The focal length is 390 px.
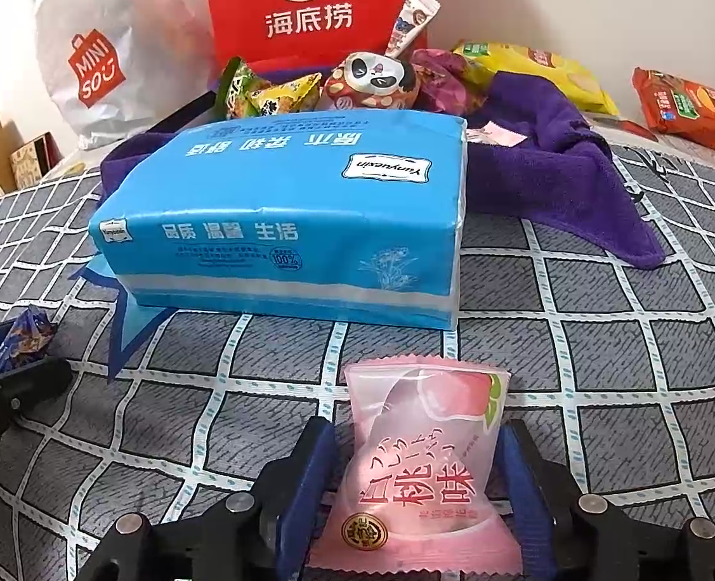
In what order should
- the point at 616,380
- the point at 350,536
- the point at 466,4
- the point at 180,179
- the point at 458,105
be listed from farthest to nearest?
the point at 466,4 → the point at 458,105 → the point at 180,179 → the point at 616,380 → the point at 350,536

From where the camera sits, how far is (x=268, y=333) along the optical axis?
154 mm

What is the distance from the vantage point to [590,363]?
125mm

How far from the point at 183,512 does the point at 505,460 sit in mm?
101

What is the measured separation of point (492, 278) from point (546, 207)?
0.057m

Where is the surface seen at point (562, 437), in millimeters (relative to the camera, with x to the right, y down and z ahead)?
(66, 47, 107)

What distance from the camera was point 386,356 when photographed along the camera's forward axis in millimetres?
139

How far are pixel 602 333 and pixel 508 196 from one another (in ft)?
0.281

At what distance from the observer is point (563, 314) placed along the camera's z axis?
0.143m

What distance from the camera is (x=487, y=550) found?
0.079m

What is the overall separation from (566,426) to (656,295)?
0.292ft

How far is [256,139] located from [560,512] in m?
0.162

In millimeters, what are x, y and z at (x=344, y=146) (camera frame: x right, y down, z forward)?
(-6, -51, 134)

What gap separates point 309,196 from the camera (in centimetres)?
11.8

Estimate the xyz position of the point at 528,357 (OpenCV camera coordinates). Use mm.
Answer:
(62, 24, 131)

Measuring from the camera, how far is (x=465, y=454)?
94 millimetres

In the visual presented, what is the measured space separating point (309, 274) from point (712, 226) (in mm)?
256

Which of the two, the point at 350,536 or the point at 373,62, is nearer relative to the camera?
the point at 350,536

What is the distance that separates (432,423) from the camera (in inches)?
3.94

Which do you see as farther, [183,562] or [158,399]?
[158,399]

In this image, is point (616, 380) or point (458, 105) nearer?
point (616, 380)

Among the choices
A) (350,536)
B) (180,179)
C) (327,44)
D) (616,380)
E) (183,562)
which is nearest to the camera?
(183,562)

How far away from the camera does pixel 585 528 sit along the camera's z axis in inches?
2.21
